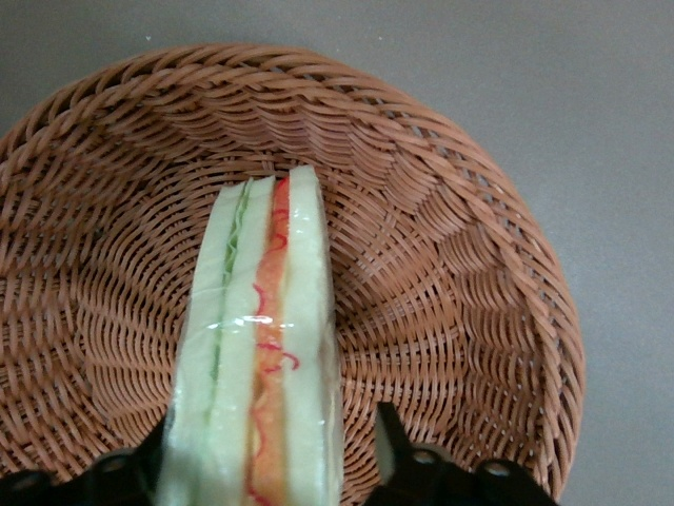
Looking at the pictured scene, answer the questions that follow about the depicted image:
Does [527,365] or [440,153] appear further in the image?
[527,365]

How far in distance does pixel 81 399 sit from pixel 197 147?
0.541 feet

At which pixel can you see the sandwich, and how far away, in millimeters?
(263, 348), 133 millimeters

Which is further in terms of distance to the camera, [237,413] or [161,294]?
[161,294]

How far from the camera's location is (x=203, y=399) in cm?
12.6

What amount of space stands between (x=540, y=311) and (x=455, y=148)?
70 mm

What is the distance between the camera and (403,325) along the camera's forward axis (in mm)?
207

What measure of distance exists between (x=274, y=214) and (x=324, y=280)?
3.4cm

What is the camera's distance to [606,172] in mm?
196

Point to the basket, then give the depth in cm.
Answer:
(463, 274), 19.3 cm

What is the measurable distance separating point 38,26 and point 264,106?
5.70 inches

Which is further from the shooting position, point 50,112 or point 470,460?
point 470,460

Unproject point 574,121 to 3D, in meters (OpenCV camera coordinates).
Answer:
(0.111, -0.065, 0.192)

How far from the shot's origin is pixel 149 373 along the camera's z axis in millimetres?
231

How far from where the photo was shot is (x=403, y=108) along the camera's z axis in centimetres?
14.7

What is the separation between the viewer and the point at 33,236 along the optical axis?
0.642 feet

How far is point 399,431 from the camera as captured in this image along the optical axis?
0.12 metres

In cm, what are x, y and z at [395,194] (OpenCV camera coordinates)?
(2.6, -2.9, 18.9)

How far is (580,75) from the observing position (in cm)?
18.8
